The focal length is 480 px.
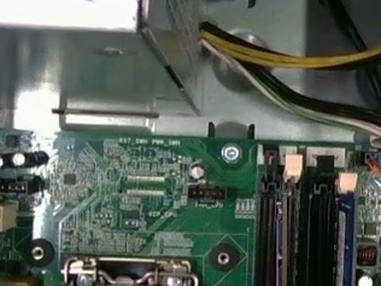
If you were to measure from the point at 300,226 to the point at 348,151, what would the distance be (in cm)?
3.8

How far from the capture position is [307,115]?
195 mm

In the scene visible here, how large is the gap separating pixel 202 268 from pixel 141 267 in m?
0.025

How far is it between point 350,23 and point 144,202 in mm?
118

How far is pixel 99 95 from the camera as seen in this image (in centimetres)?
14.6

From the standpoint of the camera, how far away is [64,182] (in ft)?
0.666

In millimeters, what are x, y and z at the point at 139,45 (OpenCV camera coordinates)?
(-7, -13, 65)

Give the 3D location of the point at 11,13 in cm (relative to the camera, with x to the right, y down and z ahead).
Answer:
(-2.1, -1.5, 5.9)

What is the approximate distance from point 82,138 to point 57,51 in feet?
0.433

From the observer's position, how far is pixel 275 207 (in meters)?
0.193

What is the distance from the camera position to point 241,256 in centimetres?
19.8

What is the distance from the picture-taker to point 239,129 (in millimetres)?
208

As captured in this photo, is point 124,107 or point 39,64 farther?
point 124,107

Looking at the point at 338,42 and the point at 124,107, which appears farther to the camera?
the point at 338,42

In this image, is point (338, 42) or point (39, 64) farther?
point (338, 42)

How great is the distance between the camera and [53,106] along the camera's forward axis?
19.8 centimetres

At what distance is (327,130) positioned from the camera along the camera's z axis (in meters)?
0.204
